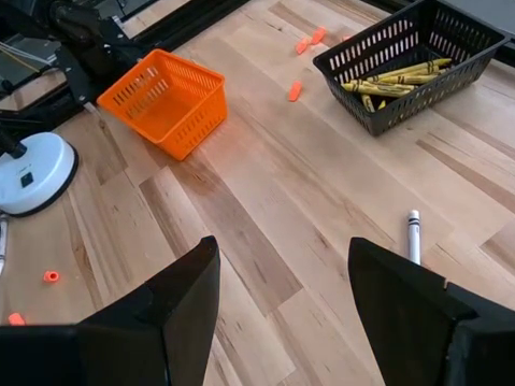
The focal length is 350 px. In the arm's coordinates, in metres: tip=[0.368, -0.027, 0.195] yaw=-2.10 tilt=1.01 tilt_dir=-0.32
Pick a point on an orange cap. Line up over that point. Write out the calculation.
Orange cap: pixel (51, 277)
Spot straight below the gripper: (354, 361)
Offset right in the picture: about -0.318 m
Offset up in the picture: about 0.096 m
Picture right, in the arm's axes = (cos(yaw), sin(yaw)) = (cos(-2.10), sin(-2.10)) = (-0.505, -0.863)
Picture up, in the arm's axes = (-sin(yaw), cos(yaw)) = (0.863, -0.505)
Move = offset right * picture right + offset up * picture up = -0.318 * (-0.505, -0.863) + 0.096 * (0.863, -0.505) = (0.243, 0.226) m
Target = tip + move = (0.368, -0.027) + (0.243, 0.226) = (0.611, 0.199) m
Distance to move = sqrt(0.243^2 + 0.226^2) = 0.332 m
Lined up before moving (within 0.02 m)? 0.332 >= 0.02, so no
